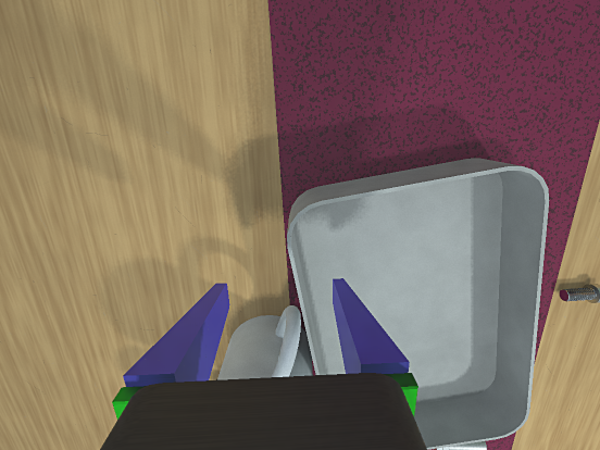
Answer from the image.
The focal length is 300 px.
(1) Give me the range from the camera to the bolt near (585,292). Reply in plain English.
Solution: The bolt near (585,292) sits 9.1 inches from the camera.
(2) The surface at (357,427) or the surface at (217,158): which one is farther away from the camera? Reply in plain English.
Solution: Seen from the camera, of the surface at (357,427) and the surface at (217,158) the further one is the surface at (217,158).
(3) Distance of the tray near (434,284) from the lens? Reply in plain English.
Solution: The z-distance from the camera to the tray near (434,284) is 9.3 inches.
